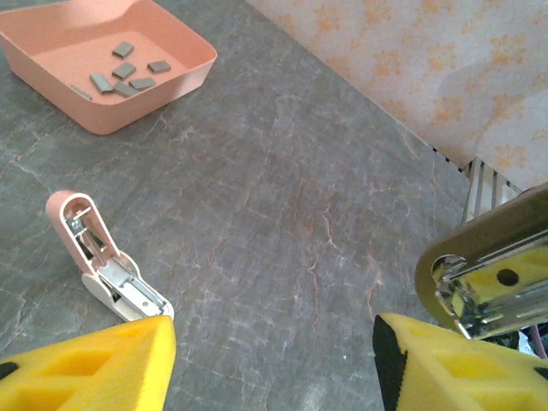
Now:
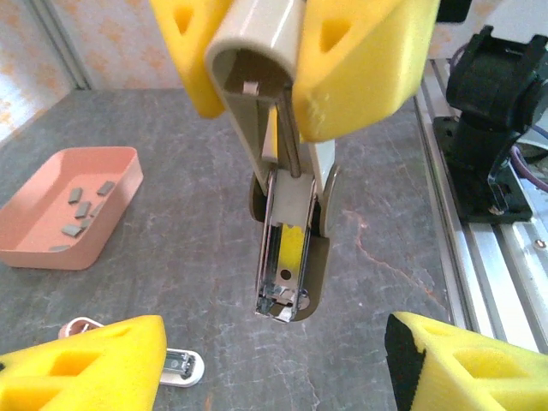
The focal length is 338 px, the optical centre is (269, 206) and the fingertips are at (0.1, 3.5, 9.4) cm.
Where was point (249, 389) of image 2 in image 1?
[204, 377]
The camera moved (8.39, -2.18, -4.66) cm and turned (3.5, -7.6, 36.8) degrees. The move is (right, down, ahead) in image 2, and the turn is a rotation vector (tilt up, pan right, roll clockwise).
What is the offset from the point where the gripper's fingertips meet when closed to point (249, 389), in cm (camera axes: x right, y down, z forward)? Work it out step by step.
Same point in image 1: (204, 377)
Lens distortion: small
Corrected for the turn = (204, 377) rotated by (-3.5, 7.6, -36.8) degrees = (371, 395)
Shift in x = 371 - 249 = 122 px
Pixels from centre = 371 - 269 = 102 px
Depth = (focal length · move right - pixels from centre · move ahead) / shift = (338 · 8.39 - 102 · (-4.66)) / 122 = (2835.82 - (-475.32)) / 122 = 3311.14 / 122 = 27.1 cm
Right of the camera ≈ -1.6 cm
Down from the camera ≈ 14.8 cm
Offset = (right, down, depth) - fingertips = (-1.6, 14.8, 27.1) - (0.1, 3.5, 9.4) = (-1.7, 11.3, 17.7) cm
Between the fingers? no
